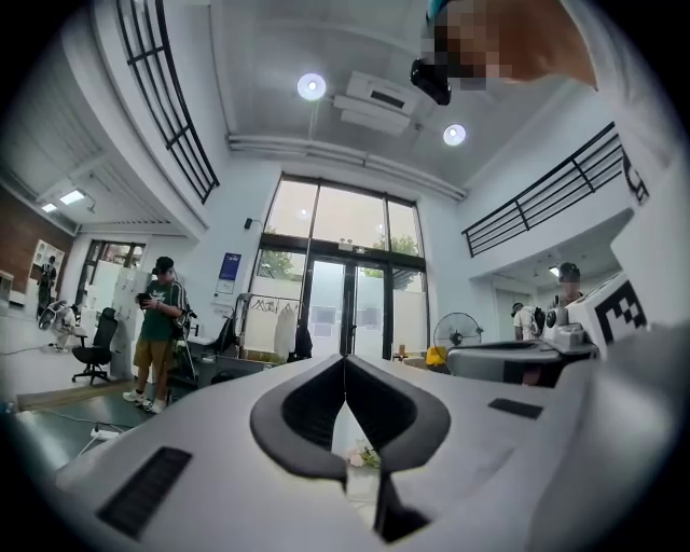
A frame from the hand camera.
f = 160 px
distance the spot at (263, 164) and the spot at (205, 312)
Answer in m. Around 3.263 m.
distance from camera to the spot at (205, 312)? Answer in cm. Around 205.2 cm.
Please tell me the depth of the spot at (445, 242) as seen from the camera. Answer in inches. Around 139.4 in.
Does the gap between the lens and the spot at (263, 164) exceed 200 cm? Yes.
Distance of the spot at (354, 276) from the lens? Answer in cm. Around 310.7 cm.
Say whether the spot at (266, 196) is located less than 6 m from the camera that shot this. Yes.
